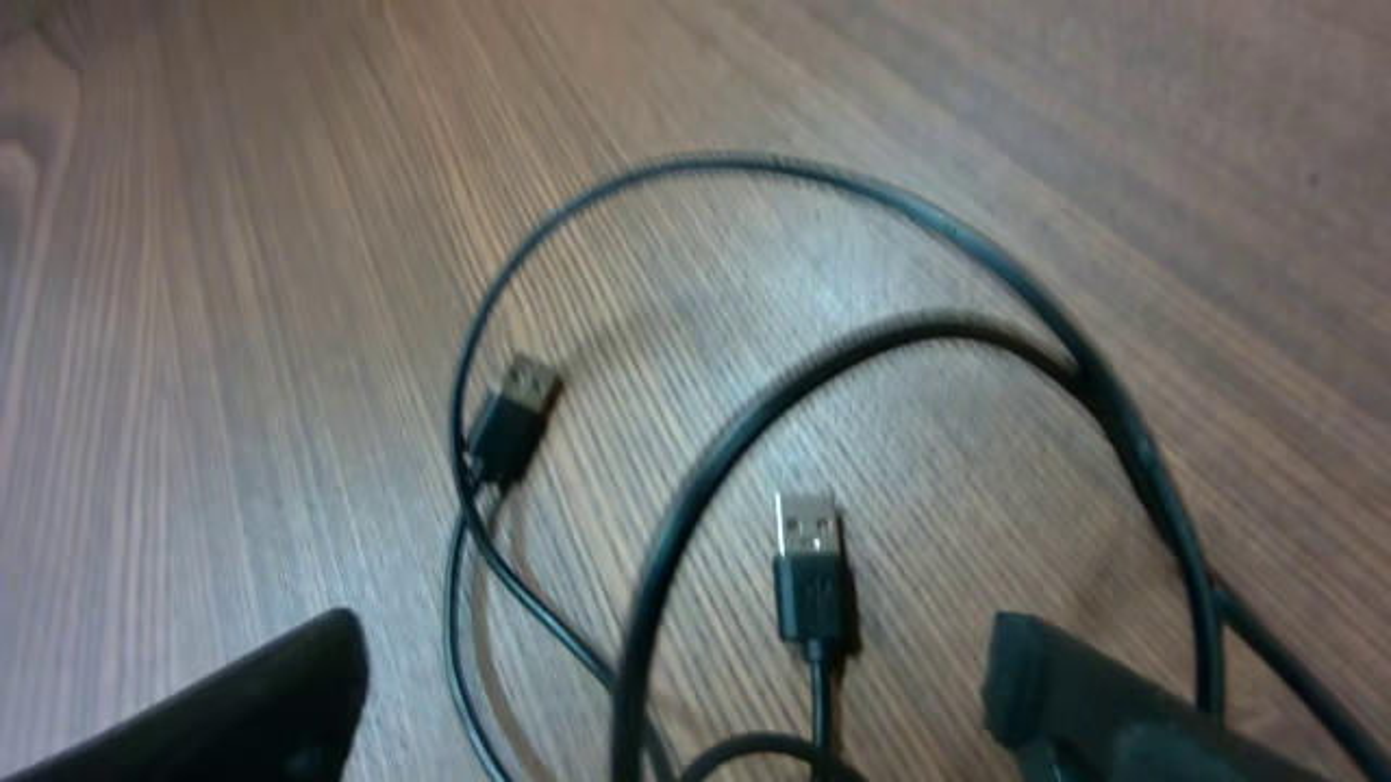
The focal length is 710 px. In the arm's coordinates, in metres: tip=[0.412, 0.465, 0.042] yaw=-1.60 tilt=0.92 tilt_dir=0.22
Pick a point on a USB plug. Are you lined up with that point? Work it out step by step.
USB plug: at (809, 570)
Spot straight below the gripper: (768, 677)
Offset right in the picture ≈ 0.010 m
Offset up in the picture ≈ 0.019 m
Picture right, in the arm's axes = (cos(yaw), sin(yaw)) = (cos(-1.60), sin(-1.60)) = (-0.029, -1.000)
Picture up, in the arm's axes = (-sin(yaw), cos(yaw)) = (1.000, -0.029)
Move = offset right × picture right + offset up × picture up = 0.010 × (-0.029, -1.000) + 0.019 × (1.000, -0.029) = (0.019, -0.011) m
New position = tip + move = (0.412, 0.465) + (0.019, -0.011) = (0.431, 0.454) m
Distance to move = √(0.019² + (-0.011)²) = 0.022 m
Lined up (within 0.02 m)? 0.022 ≥ 0.02, so no
